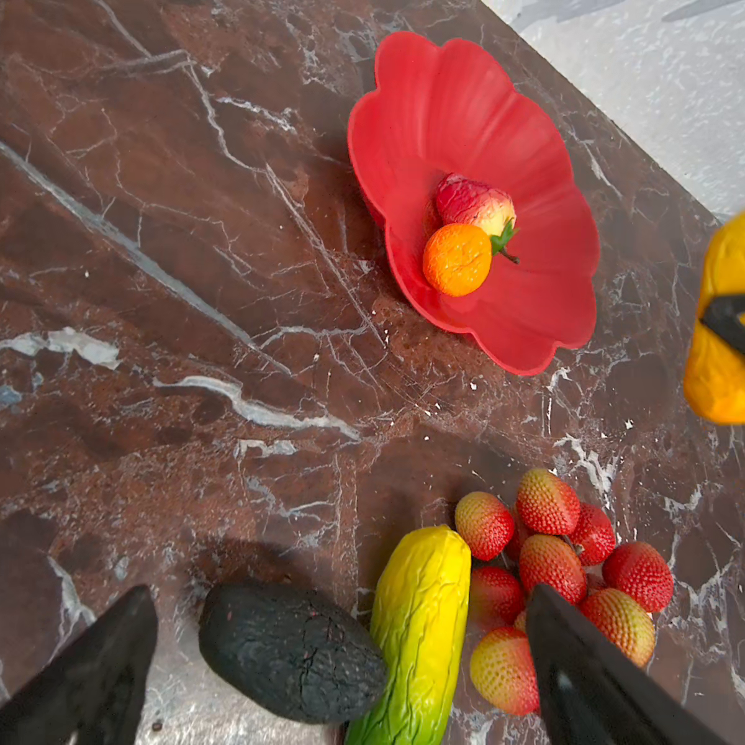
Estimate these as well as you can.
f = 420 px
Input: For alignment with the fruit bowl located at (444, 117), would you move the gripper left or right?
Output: I'd say right.
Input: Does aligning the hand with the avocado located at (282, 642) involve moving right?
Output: no
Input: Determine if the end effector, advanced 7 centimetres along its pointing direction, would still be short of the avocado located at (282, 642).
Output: no
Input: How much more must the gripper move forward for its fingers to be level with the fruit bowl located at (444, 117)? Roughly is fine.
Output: The fruit bowl located at (444, 117): 35 centimetres.
